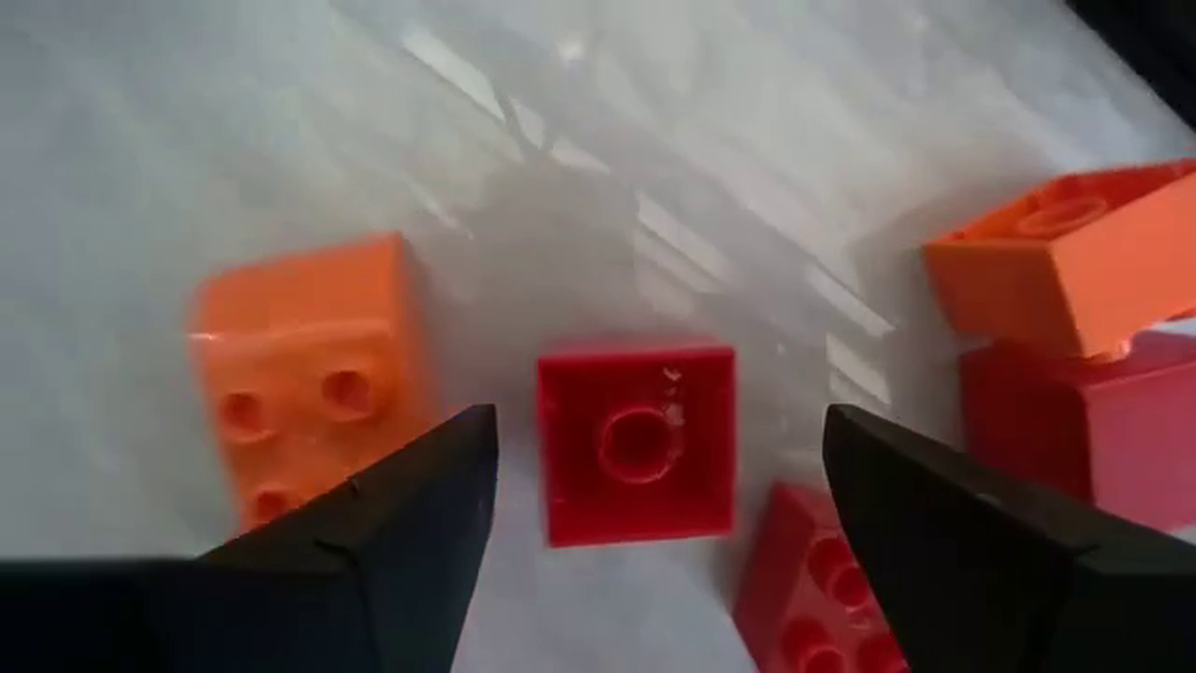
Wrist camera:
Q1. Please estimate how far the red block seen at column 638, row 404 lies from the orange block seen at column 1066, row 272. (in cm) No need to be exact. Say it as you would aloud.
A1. Seven centimetres.

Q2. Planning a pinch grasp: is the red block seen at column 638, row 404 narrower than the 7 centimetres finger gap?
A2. Yes.

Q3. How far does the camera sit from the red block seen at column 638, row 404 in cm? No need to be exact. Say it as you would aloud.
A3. Ten centimetres.

